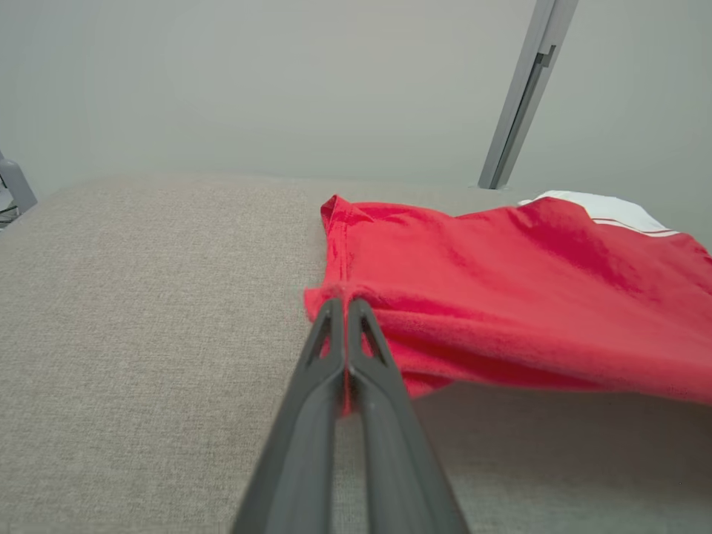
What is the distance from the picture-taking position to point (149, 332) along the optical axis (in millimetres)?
241

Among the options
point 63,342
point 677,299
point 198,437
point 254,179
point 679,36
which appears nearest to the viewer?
point 198,437

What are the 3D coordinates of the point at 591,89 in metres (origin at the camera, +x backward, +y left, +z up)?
(-0.667, -0.436, 0.329)

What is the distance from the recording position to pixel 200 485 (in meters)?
0.17

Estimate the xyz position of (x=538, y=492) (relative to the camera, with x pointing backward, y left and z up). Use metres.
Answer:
(-0.185, -0.098, -0.120)

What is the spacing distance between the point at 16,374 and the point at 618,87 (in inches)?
36.28

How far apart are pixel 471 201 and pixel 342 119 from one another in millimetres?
363

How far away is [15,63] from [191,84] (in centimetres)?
30.0

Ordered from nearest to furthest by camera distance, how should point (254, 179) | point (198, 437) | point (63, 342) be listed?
point (198, 437) → point (63, 342) → point (254, 179)

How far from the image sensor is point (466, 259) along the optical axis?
278mm

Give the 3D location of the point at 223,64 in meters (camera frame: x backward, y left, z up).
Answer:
(-0.622, 0.225, 0.346)

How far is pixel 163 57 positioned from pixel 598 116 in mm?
800

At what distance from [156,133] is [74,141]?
166 mm

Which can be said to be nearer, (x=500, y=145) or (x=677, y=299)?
(x=677, y=299)

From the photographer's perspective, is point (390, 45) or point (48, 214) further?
point (390, 45)

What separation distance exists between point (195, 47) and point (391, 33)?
0.33 metres

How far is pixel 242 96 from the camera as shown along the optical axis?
2.147ft

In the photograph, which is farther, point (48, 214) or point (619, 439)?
point (48, 214)

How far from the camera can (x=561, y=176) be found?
77.3cm

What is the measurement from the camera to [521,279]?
0.27m

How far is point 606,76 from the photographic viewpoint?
2.144 feet

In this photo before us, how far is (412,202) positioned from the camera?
41.5cm

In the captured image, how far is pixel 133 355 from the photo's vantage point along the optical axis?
22.7 cm
